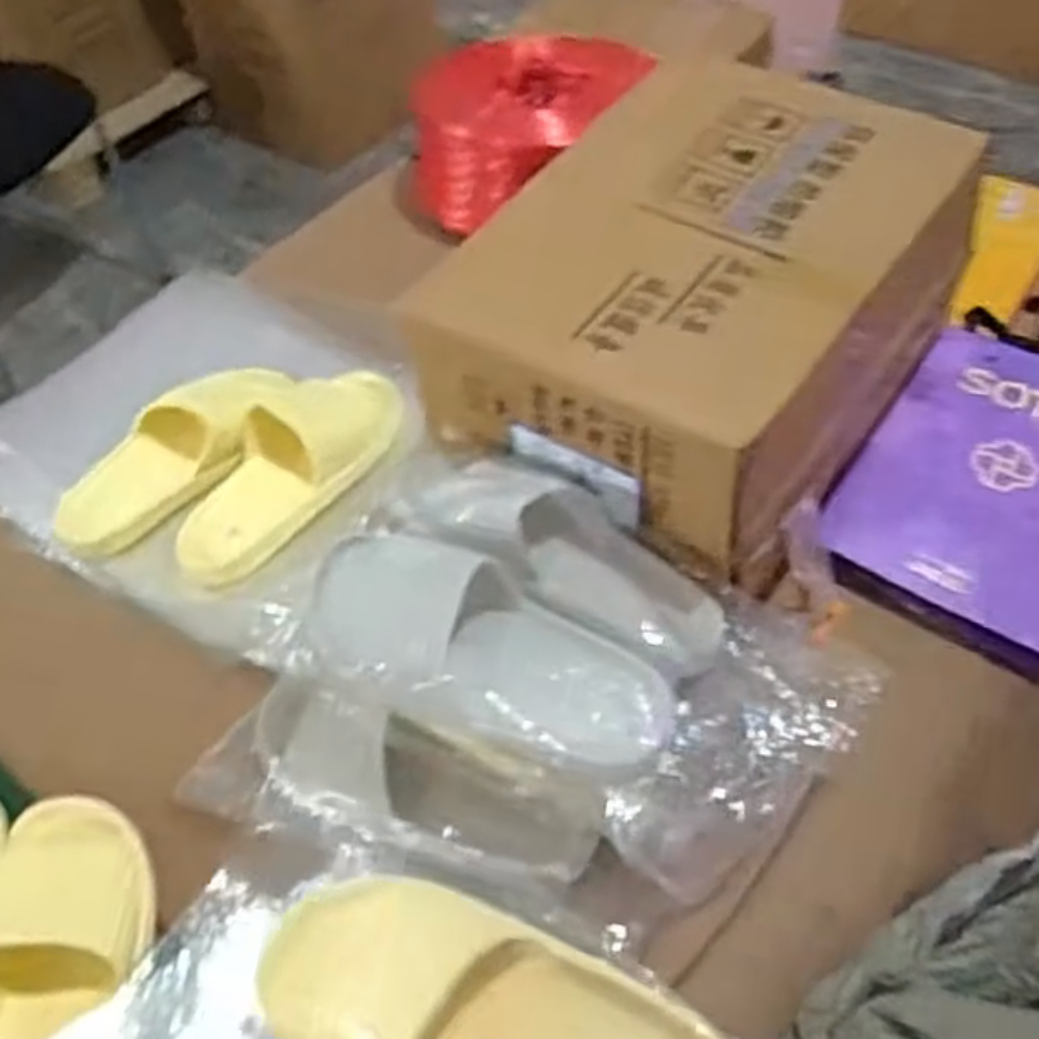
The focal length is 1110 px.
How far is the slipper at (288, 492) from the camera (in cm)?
96.3
